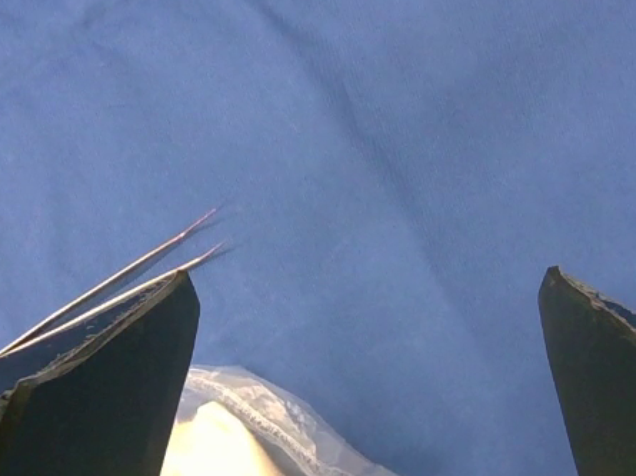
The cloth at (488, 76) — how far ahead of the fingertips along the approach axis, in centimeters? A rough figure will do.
10 cm

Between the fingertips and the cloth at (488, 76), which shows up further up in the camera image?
the cloth at (488, 76)

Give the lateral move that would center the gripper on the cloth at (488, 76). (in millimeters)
right 44 mm

